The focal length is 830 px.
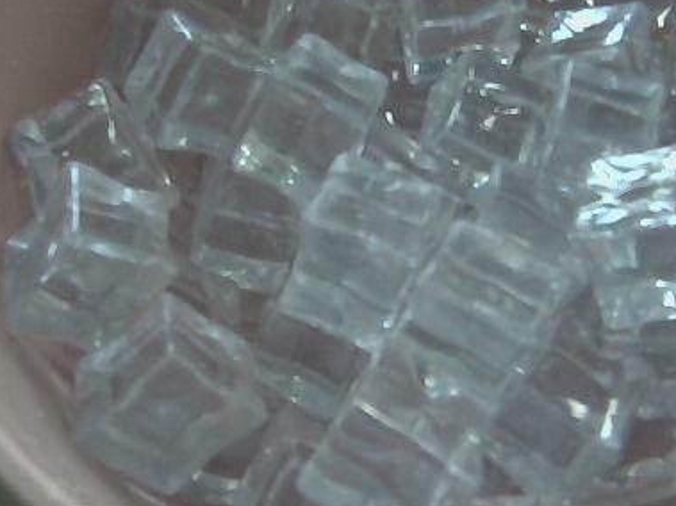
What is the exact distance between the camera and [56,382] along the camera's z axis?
141 mm

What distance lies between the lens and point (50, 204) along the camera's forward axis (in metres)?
0.15

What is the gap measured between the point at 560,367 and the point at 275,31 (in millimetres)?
95

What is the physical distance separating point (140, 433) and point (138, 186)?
0.152 ft

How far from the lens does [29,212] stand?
0.15 m

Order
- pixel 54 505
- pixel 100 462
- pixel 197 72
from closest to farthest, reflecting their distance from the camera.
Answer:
pixel 54 505, pixel 100 462, pixel 197 72

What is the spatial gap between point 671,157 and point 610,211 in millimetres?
15

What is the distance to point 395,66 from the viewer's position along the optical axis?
0.585 feet

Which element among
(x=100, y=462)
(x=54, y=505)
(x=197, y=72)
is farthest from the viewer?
(x=197, y=72)

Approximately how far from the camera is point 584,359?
140 mm

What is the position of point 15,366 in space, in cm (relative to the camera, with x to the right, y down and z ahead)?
(-5.1, 1.8, 13.4)

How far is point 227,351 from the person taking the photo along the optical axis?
141 mm

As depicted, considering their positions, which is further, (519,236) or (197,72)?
(197,72)

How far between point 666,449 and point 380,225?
0.07 meters

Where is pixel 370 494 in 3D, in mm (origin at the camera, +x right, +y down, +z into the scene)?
(5, 37, 128)

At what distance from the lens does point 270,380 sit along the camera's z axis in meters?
0.15

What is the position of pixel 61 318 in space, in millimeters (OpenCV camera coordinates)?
(-46, 11, 141)

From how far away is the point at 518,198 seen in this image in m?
0.15

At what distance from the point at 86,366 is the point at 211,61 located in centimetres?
6.4

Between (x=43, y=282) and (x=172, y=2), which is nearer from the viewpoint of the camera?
(x=43, y=282)

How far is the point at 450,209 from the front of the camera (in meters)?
0.14

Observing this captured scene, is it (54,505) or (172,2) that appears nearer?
(54,505)
